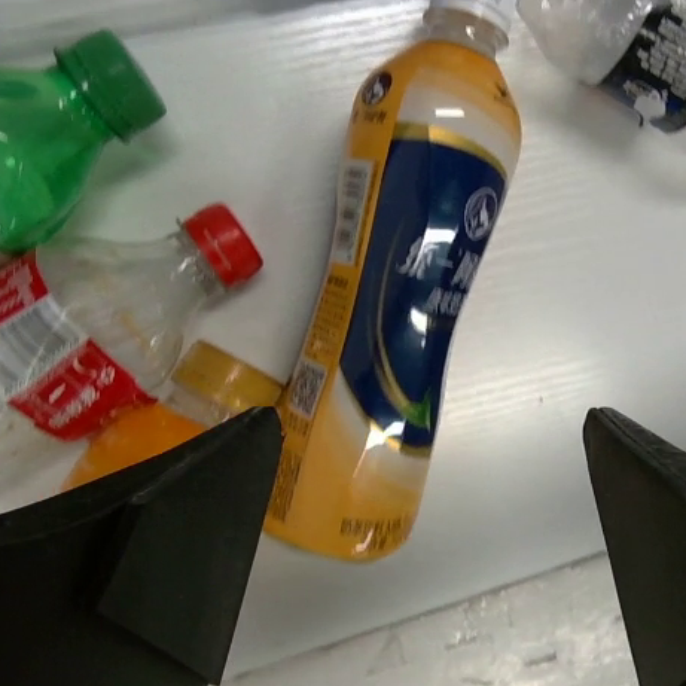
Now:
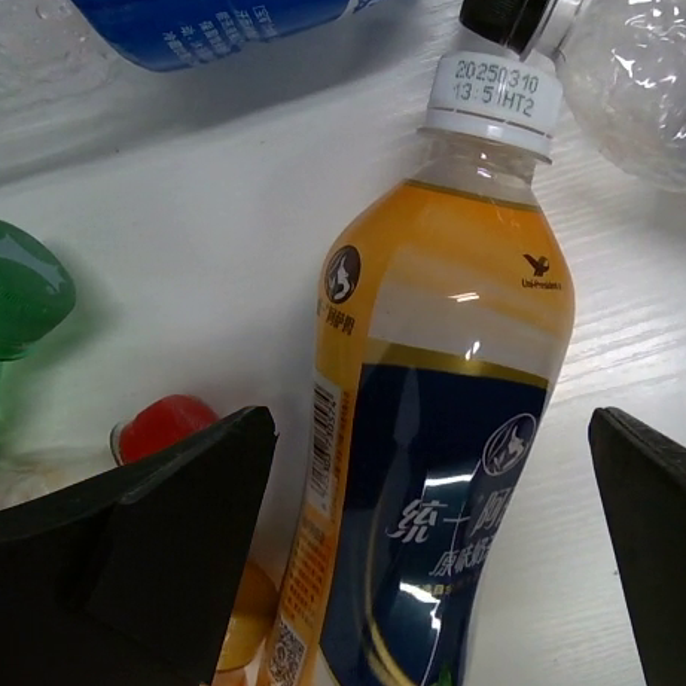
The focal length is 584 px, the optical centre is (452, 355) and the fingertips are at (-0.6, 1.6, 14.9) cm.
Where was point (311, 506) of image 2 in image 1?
[336, 264]
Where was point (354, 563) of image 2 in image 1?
[372, 292]
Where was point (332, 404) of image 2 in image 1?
[364, 175]
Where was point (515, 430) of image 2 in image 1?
[485, 203]
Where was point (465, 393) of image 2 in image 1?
[457, 163]
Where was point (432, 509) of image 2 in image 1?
[429, 250]
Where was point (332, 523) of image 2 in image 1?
[356, 266]
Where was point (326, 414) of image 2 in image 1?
[358, 185]
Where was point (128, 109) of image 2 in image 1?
out of view
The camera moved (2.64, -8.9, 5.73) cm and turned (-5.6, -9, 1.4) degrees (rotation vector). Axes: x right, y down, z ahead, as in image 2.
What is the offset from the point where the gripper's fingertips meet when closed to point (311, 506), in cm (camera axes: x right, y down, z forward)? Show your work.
Same point in image 1: (336, 264)
Lens distortion: small
Without the rotation = (336, 264) rotated by (5.6, 9, -1.4) degrees = (425, 208)
Parallax in y = 208 - 506 = -298 px
Pixels from centre = 208 - 355 = -147 px
Depth = (focal length * move down - pixels from centre * move ahead) / parallax = (584 * (-8.9) - (-147) * 5.73) / (-298) = (-5197.6 - (-842.31)) / (-298) = -4355.29 / (-298) = 14.6 cm
Right of the camera = (x - centre x) * depth / focal length = (311 - 452) * 14.6 / 584 = -3.5 cm
Down from the camera = (y - centre y) * depth / focal length = (506 - 355) * 14.6 / 584 = 3.8 cm
Offset = (right, down, depth) - fingertips = (-3.5, 3.8, 14.6) - (-0.6, 1.6, 14.9) = (-2.9, 2.2, -0.3) cm
Is that point where the fingertips would close? maybe
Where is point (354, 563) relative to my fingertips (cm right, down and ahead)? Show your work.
Same point in image 1: (372, 292)
Lens distortion: small
Without the rotation = (372, 292) rotated by (5.6, 9, -1.4) degrees = (462, 235)
Parallax in y = 235 - 563 = -328 px
Pixels from centre = 235 - 355 = -120 px
Depth = (focal length * move down - pixels from centre * move ahead) / parallax = (584 * (-8.9) - (-120) * 5.73) / (-328) = (-5197.6 - (-687.6)) / (-328) = -4510 / (-328) = 13.8 cm
Right of the camera = (x - centre x) * depth / focal length = (354 - 452) * 13.8 / 584 = -2.3 cm
Down from the camera = (y - centre y) * depth / focal length = (563 - 355) * 13.8 / 584 = 4.9 cm
Offset = (right, down, depth) - fingertips = (-2.3, 4.9, 13.8) - (-0.6, 1.6, 14.9) = (-1.7, 3.3, -1.1) cm
Is that point where the fingertips would close? maybe
